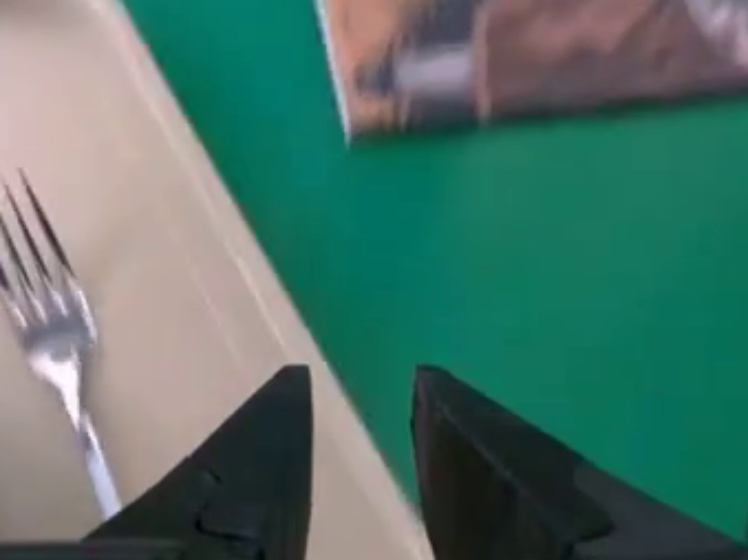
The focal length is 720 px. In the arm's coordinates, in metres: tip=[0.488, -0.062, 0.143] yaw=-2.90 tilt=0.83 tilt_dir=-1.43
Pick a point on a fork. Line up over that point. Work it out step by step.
Fork: pixel (43, 296)
Spot straight below the gripper: (282, 534)
Error right in the image ≈ -0.093 m
Error up in the image ≈ 0.085 m
Image right, in the arm's axes = (cos(yaw), sin(yaw)) = (cos(-2.90), sin(-2.90)) = (-0.971, -0.239)
Image up, in the arm's axes = (-sin(yaw), cos(yaw)) = (0.239, -0.971)
Move = error right × image right + error up × image up = -0.093 × (-0.971, -0.239) + 0.085 × (0.239, -0.971) = (0.111, -0.060) m
Goal = tip + move = (0.488, -0.062) + (0.111, -0.060) = (0.599, -0.122) m
Length of the move = √(0.111² + (-0.060)²) = 0.126 m
Lined up to begin with (within 0.02 m)? 0.126 ≥ 0.02, so no
